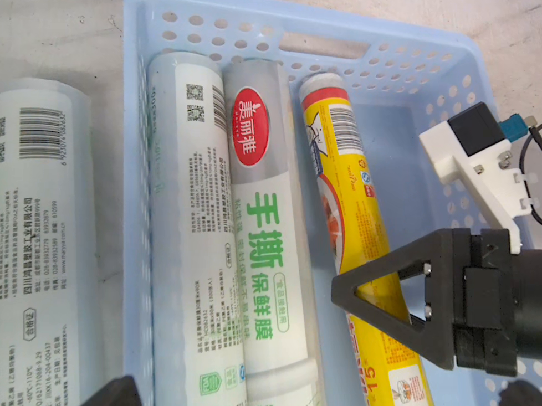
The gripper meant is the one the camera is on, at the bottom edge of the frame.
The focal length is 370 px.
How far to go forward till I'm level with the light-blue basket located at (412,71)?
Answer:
24.9 cm.
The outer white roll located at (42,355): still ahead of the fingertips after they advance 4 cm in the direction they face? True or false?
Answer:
True.
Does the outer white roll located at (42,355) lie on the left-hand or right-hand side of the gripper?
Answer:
Left.
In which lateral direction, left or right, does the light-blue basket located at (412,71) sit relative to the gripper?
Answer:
Right.
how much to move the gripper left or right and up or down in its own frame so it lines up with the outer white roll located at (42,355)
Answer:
13.0 cm to the left, then 5.3 cm down.
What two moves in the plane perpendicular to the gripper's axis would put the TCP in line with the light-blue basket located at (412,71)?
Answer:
7.0 cm to the right, then 3.2 cm up.
